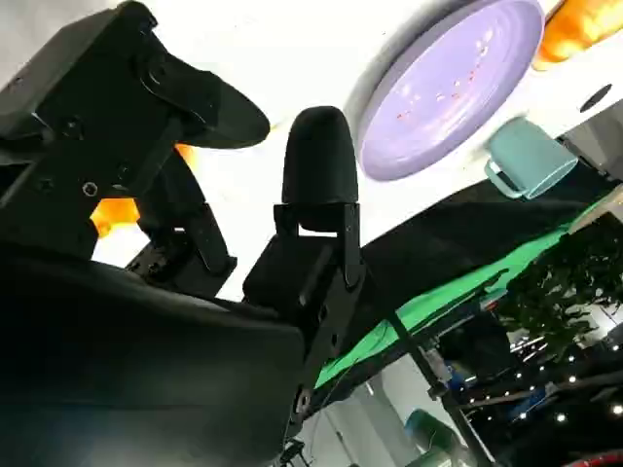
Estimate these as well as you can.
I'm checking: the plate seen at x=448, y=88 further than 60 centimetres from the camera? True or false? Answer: false
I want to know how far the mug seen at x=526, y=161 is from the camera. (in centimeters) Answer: approx. 50.4 centimetres
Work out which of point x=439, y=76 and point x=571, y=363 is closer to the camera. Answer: point x=439, y=76
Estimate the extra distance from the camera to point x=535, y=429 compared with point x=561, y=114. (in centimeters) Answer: approx. 461.9 centimetres
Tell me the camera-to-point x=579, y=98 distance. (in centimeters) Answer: approx. 59.7 centimetres
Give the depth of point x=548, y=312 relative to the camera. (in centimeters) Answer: approx. 344.6 centimetres
